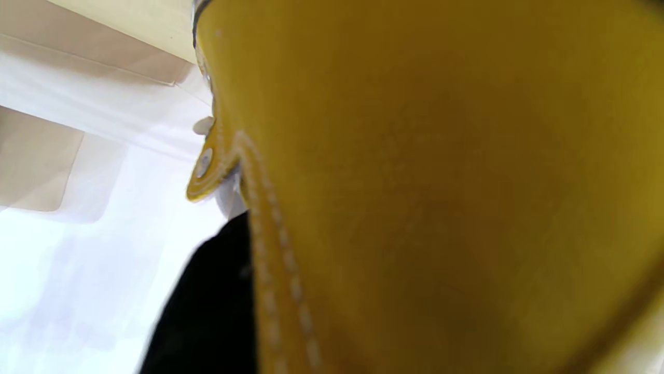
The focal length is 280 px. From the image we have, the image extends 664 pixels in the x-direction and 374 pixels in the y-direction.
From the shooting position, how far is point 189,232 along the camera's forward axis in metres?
0.497

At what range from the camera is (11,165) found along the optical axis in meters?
0.393

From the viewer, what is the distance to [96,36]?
1.332ft

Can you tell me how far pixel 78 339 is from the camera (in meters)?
0.455

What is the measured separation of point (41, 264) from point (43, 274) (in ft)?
0.055

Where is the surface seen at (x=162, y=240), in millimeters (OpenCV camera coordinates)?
(-295, 84, 482)

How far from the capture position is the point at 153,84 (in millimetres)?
446

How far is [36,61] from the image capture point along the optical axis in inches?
15.17

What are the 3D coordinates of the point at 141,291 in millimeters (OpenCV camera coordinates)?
(-330, 171, 480)

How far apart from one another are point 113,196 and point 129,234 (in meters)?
0.065

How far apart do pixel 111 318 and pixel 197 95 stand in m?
0.398

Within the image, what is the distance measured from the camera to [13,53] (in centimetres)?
37.4

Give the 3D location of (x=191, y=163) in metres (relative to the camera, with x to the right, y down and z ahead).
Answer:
(-0.245, -0.048, 0.483)

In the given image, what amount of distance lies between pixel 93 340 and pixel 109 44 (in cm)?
47.1

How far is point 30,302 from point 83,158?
234 mm

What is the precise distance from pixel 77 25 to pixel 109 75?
72 millimetres

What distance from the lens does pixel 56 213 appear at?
16.58 inches

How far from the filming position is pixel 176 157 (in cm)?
47.4
